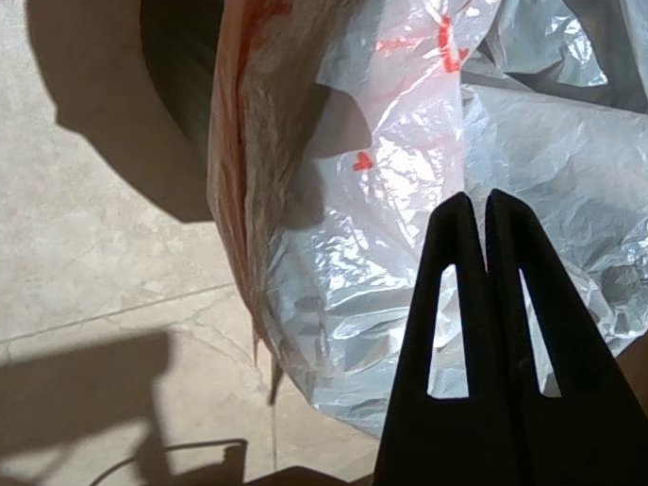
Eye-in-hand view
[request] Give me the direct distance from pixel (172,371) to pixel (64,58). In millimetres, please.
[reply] Just about 263 millimetres.
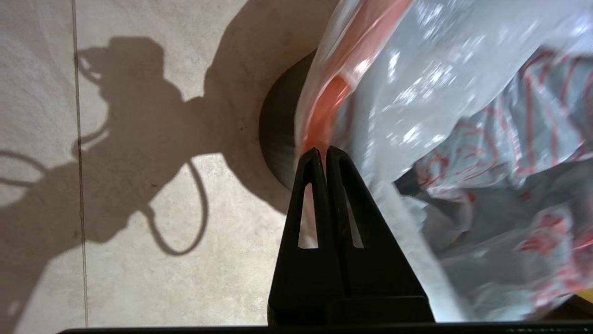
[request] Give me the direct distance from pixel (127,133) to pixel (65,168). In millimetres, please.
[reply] Just about 75 millimetres.
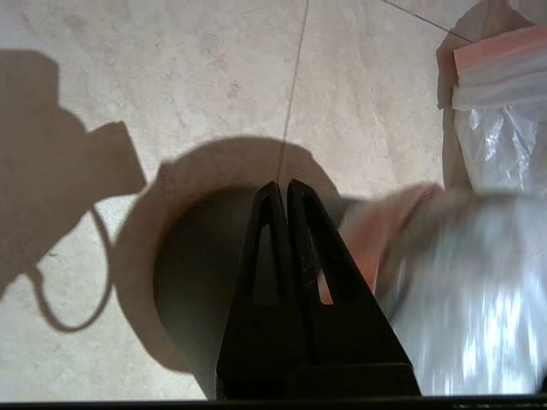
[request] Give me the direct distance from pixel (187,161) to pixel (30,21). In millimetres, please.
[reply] Just about 183 millimetres.
